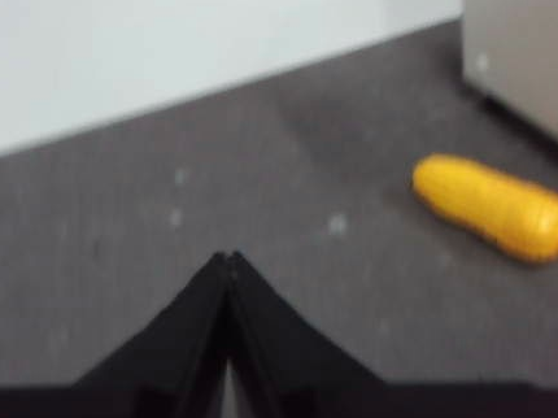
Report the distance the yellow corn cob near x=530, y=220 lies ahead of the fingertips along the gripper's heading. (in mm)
241
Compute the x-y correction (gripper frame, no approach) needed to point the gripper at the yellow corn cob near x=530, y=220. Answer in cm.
right 19.7; down 10.5
